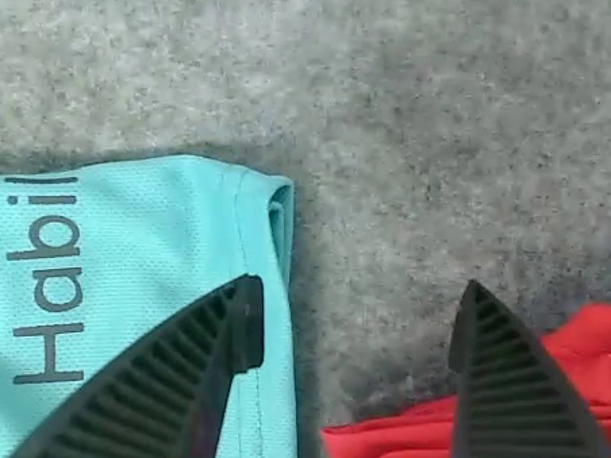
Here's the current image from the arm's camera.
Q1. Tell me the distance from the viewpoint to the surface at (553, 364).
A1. 4.0 inches.

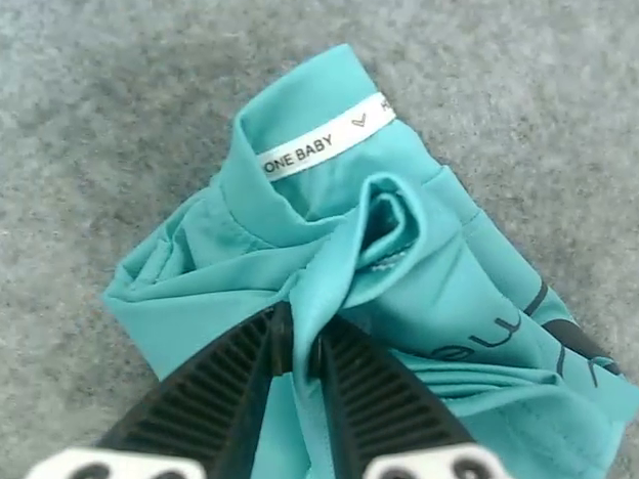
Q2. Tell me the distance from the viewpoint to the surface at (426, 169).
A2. 5.5 inches.

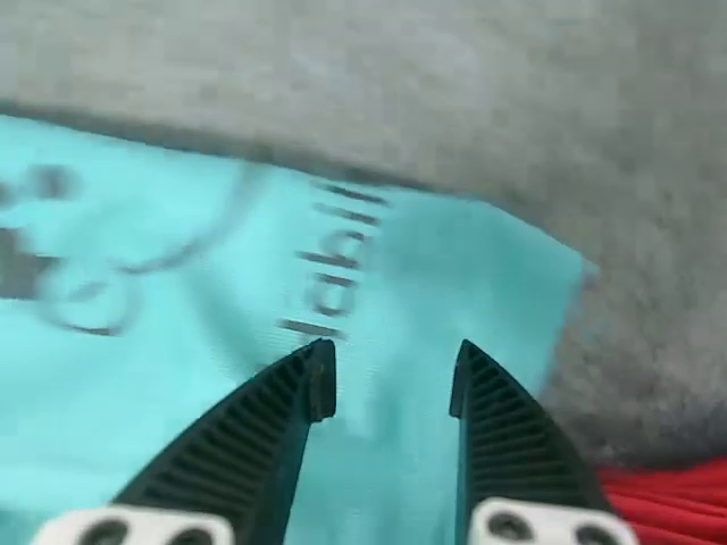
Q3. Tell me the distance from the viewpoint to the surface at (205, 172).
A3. 5.8 inches.

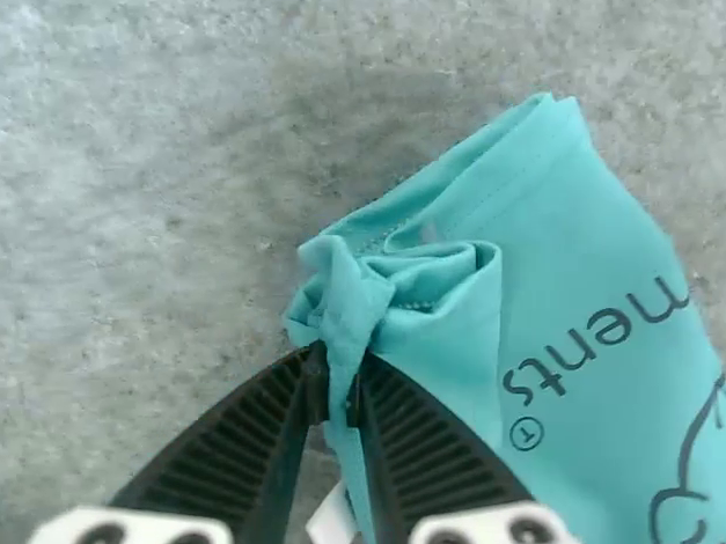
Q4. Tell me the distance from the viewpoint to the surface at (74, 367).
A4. 6.8 inches.

